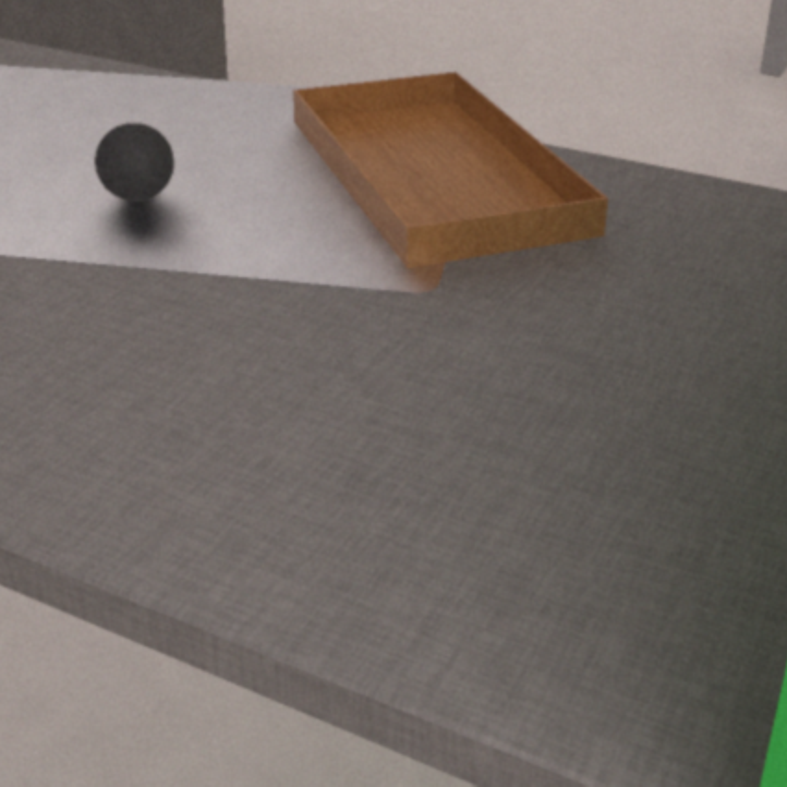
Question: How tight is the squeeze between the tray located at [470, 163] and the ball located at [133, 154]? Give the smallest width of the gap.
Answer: 0.120 m

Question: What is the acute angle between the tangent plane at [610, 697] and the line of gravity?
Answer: 90 deg

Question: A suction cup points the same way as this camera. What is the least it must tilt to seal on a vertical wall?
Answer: 34 deg

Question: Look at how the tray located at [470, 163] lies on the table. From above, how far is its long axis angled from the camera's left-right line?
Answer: 70 deg

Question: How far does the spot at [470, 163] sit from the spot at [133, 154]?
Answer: 0.260 m

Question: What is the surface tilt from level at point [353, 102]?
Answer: 89 deg

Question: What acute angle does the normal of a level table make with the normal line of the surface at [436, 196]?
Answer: 0 deg

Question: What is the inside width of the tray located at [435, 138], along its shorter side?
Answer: 0.141 m

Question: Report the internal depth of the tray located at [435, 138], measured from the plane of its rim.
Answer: 0.027 m

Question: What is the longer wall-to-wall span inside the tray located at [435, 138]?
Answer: 0.270 m

